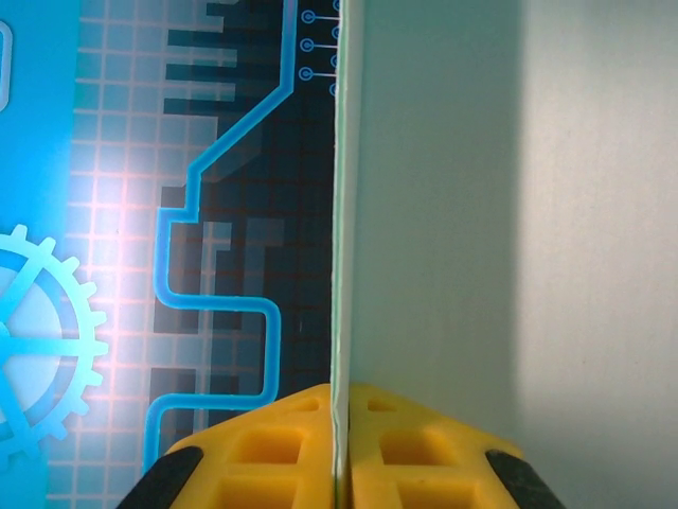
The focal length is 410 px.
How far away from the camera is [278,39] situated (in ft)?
1.676

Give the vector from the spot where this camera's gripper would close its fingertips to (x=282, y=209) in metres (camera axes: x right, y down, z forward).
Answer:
(-0.070, -0.088, 0.407)

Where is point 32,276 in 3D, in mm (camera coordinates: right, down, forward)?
(-363, 26, 483)

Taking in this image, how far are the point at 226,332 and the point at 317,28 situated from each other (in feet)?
1.285

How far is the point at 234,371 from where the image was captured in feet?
1.601

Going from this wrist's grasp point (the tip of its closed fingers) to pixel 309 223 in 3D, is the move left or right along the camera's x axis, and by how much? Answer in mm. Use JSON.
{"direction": "left", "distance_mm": 36}

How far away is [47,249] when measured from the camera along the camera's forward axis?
1.591 ft

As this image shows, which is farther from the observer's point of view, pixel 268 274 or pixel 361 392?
pixel 268 274

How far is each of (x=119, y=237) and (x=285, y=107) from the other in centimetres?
25.4

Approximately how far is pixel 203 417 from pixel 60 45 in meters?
0.480

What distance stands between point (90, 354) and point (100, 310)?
0.174ft

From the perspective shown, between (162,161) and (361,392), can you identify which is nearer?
(361,392)

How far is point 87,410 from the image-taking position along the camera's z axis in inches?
18.84

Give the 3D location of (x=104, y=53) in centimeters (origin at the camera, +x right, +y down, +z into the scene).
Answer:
(-28.7, -24.5, 50.0)

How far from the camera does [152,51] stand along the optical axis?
50.3cm

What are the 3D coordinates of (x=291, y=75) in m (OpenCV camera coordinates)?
(-0.058, -0.221, 0.510)

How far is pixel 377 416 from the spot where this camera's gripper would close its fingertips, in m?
0.020

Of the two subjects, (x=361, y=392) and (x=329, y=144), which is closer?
(x=361, y=392)

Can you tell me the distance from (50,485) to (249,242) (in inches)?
14.23

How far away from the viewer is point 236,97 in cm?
50.5

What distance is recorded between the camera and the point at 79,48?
19.63 inches

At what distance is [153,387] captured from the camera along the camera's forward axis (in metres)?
0.483

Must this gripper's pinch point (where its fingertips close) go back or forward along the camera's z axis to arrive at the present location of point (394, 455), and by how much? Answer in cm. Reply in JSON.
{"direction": "back", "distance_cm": 2.2}

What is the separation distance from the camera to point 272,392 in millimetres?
489

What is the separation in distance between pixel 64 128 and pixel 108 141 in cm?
5.5
